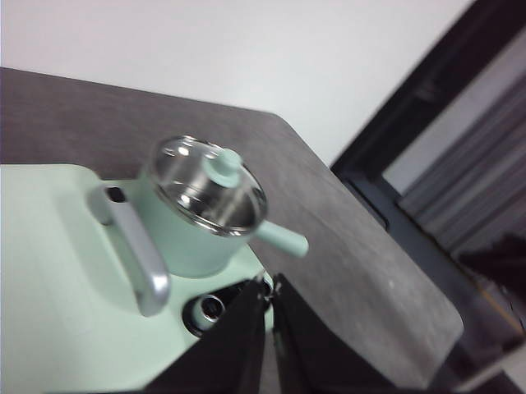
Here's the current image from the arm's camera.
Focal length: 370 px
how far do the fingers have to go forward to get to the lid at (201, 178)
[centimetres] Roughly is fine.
30 centimetres
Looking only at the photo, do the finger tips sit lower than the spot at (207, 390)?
no
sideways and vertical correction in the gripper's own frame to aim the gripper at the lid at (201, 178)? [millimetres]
left by 78 millimetres, then down by 57 millimetres
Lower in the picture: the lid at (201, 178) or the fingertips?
the fingertips
